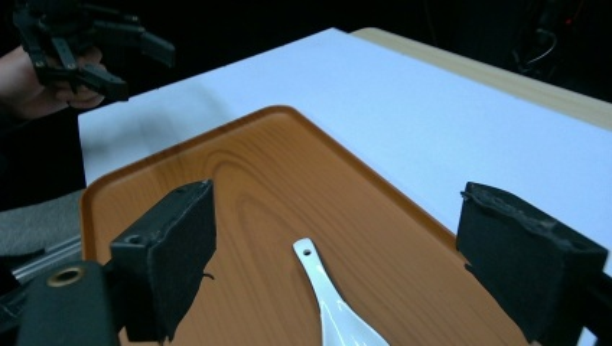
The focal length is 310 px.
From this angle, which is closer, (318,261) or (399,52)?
(318,261)

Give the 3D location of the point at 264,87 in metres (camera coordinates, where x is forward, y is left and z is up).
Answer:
(0.507, 0.066, 0.139)

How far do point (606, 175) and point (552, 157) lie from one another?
0.141 feet

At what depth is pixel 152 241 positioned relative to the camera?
6.3 cm

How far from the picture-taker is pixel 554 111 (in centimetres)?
38.8

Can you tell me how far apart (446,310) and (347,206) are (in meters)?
0.118

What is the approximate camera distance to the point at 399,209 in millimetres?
285

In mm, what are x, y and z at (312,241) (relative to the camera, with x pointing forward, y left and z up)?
(269, -6, -59)

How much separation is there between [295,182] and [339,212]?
6.4 cm

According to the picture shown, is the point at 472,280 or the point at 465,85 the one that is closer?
the point at 472,280

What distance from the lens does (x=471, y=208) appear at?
0.088 meters

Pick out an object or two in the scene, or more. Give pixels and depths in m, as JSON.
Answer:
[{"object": "spoon", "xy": [332, 309], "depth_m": 0.218}, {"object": "tray", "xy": [253, 179], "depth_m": 0.342}]

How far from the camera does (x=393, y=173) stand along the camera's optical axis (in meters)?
0.326

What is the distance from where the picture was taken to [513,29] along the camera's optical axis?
125.5 centimetres

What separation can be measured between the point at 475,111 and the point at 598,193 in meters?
0.154

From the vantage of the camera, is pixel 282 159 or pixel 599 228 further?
pixel 282 159

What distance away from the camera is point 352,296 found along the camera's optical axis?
233mm

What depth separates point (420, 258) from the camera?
9.73 inches
